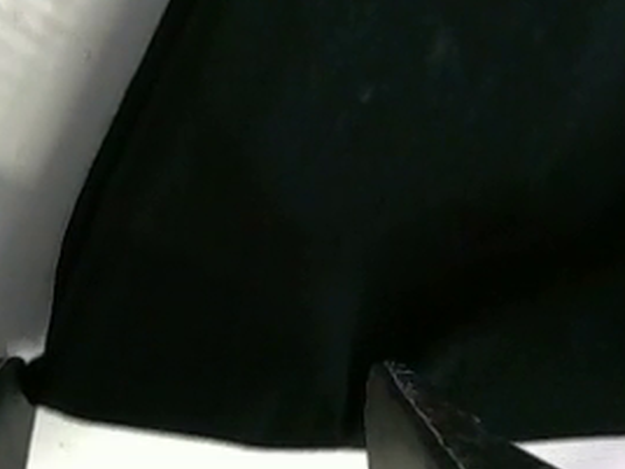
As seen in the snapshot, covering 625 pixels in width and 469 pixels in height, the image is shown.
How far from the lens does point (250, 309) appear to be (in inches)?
6.48

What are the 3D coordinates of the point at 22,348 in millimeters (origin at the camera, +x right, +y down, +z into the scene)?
(-47, 19, 145)

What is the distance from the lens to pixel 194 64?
0.447ft

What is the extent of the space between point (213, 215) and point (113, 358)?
0.097 ft

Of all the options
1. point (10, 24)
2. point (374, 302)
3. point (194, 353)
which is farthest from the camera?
point (374, 302)

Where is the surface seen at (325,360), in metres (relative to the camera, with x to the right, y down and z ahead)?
(0.002, 0.025, 0.183)

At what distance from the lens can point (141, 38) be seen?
0.134 meters

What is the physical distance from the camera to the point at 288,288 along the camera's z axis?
0.549 feet

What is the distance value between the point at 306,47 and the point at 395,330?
0.241 feet

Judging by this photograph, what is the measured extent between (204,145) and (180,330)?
34 millimetres

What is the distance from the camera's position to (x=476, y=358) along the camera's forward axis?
0.662 feet

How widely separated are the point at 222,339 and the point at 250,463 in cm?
5.8

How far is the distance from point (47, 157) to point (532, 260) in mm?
125

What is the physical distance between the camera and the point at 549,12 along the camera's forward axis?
0.180 metres

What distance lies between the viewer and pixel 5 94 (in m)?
0.122

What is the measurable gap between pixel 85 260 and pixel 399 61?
0.207ft

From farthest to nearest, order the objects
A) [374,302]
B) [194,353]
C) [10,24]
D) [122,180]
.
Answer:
1. [374,302]
2. [194,353]
3. [122,180]
4. [10,24]

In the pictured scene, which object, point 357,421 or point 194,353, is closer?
point 194,353

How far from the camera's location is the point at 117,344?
151mm

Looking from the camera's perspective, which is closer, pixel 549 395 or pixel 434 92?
pixel 434 92

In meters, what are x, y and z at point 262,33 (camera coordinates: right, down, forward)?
(-0.008, -0.030, 0.140)

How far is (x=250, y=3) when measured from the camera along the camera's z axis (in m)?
0.137
